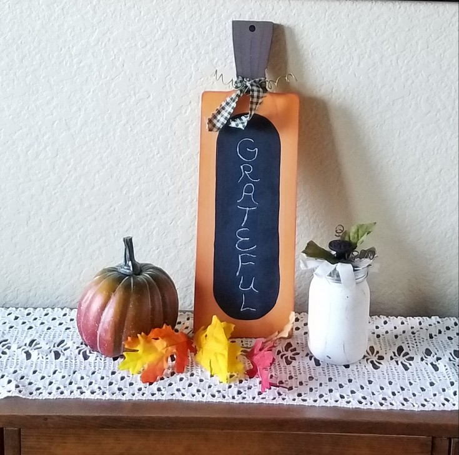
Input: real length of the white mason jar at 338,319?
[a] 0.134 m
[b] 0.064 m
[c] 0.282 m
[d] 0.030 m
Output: a
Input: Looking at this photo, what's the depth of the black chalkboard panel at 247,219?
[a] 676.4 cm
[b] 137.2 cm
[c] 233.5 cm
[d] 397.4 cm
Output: b
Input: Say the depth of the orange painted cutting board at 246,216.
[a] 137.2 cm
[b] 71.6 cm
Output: a
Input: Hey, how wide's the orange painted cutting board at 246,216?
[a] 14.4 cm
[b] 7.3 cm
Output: a
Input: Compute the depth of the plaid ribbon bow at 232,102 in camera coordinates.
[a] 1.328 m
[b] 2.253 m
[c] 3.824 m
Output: a
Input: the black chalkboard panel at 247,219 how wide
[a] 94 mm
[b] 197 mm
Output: a
